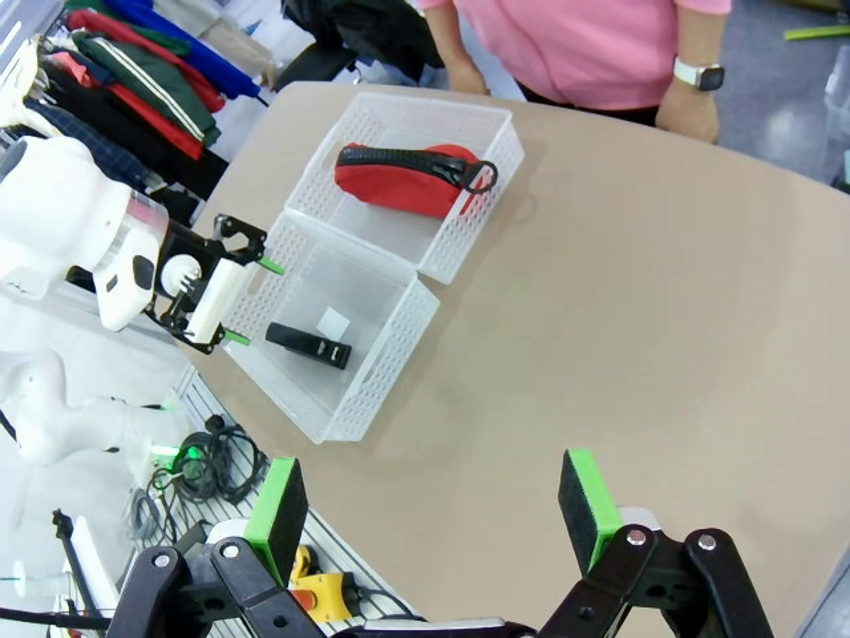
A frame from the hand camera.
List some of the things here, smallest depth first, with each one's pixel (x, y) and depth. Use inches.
smartwatch: [704, 79]; 17.8 in
white plastic basket: [436, 249]; 20.0 in
red pencil case: [428, 182]; 21.8 in
white plastic basket: [387, 306]; 23.6 in
green jacket: [156, 80]; 56.6 in

